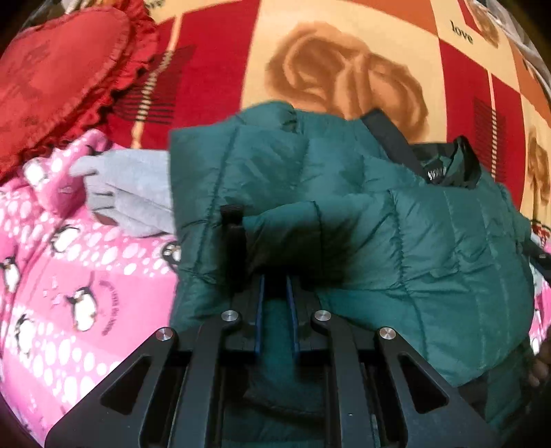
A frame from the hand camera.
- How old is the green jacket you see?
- I can't tell the jacket's age from a photo.
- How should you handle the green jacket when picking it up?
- I should grip a good fold of the fabric firmly but gently, and lift slowly so it doesn't snag or tear.
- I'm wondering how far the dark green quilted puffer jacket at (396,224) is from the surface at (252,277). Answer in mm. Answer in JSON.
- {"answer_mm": 91}
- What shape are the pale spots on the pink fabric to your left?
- They are rounded, mostly oval spots.
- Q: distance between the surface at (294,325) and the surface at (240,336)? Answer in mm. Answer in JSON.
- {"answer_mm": 21}
